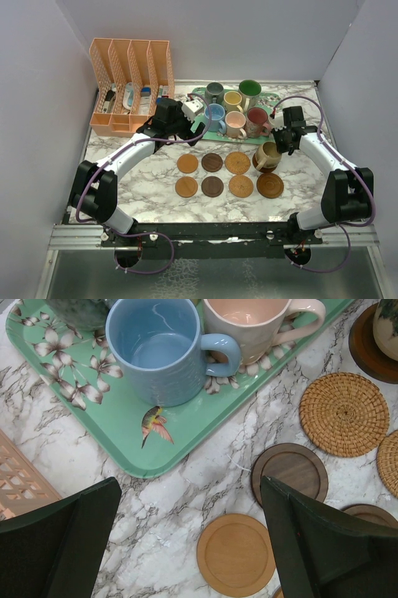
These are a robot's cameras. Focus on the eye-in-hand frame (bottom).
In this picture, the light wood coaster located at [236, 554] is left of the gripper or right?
right

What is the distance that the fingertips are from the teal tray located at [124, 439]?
approx. 17.9cm

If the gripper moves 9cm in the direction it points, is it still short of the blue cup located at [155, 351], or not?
yes

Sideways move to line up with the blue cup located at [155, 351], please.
left 4.9cm

